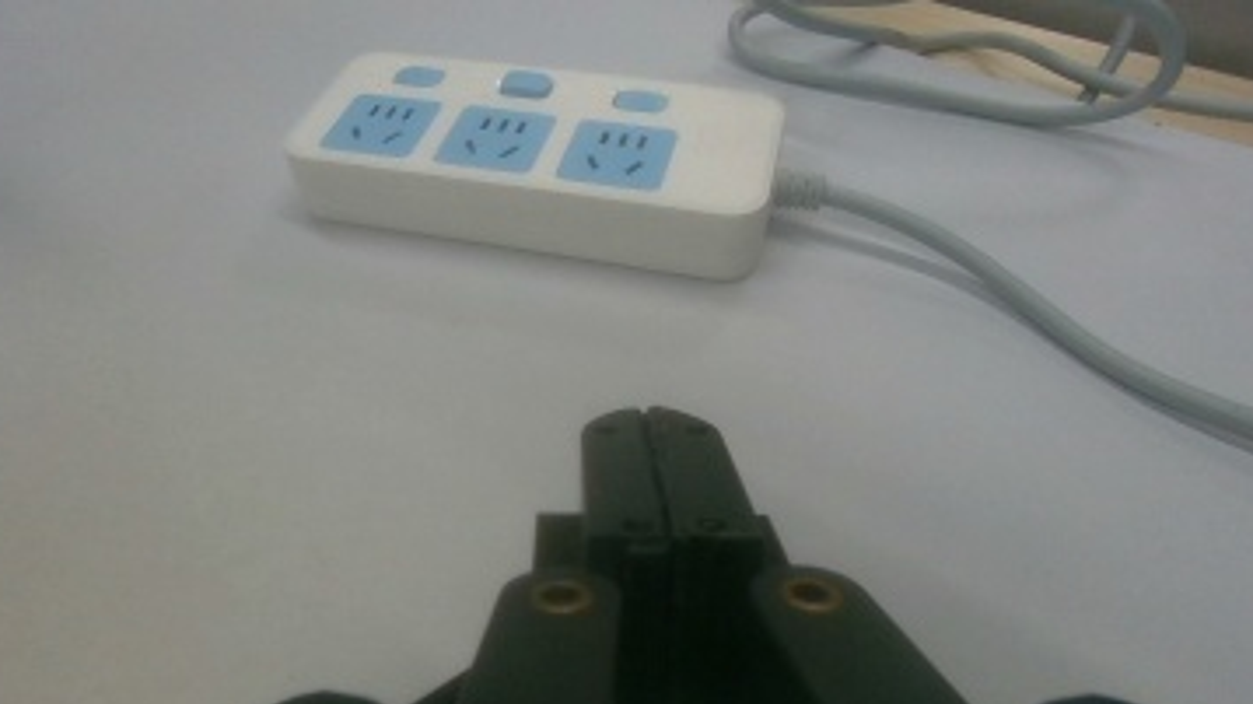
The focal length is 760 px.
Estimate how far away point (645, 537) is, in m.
0.08
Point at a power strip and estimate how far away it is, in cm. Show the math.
Pixel: (558, 162)
Edge pixels: (305, 119), (769, 192)
Size in the image = √((769 − 305)² + (192 − 119)²) = 470 px
Real size ≈ 16.3 cm
Depth = focal length × real size / size in the image = 760 × 16.3 / 470 = 26.4 cm
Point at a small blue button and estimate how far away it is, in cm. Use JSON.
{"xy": [530, 85], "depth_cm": 27.1}
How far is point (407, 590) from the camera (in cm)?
19.4
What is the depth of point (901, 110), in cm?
30.9
